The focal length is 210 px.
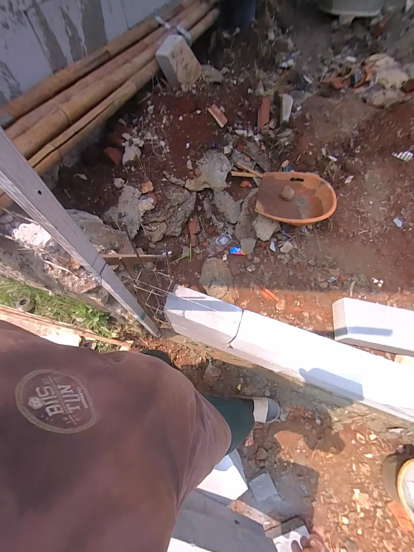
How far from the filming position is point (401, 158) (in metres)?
1.25

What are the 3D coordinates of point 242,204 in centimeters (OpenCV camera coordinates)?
(21.9, -43.6, 129.7)

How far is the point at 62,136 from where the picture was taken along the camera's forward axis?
0.83 m

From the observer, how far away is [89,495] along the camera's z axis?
0.487 ft

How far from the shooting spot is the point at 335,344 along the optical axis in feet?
2.19

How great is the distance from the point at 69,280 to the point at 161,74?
4.080 ft

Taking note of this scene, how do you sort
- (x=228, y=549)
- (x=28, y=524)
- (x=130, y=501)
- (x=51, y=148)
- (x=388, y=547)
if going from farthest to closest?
1. (x=388, y=547)
2. (x=51, y=148)
3. (x=228, y=549)
4. (x=130, y=501)
5. (x=28, y=524)

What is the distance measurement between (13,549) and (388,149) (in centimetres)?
187.9

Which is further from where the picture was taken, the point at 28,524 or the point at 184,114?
the point at 184,114

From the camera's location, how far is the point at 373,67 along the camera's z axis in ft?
4.97

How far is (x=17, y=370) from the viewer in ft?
0.64

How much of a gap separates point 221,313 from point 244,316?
7.5cm

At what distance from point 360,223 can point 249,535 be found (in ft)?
4.84

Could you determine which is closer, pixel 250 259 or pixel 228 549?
pixel 228 549

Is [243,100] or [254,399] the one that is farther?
[243,100]

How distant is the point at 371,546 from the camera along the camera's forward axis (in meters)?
0.90

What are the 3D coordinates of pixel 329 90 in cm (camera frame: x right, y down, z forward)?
(84.0, -126.8, 145.4)

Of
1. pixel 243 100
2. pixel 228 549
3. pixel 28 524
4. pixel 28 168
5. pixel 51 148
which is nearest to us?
pixel 28 524

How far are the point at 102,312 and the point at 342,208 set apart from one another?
1525 mm

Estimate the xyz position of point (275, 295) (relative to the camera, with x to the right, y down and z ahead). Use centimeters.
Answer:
(37.6, 10.6, 116.0)

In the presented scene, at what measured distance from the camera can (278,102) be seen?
140.6cm

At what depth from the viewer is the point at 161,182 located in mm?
1148

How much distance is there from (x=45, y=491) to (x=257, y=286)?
113.8 centimetres
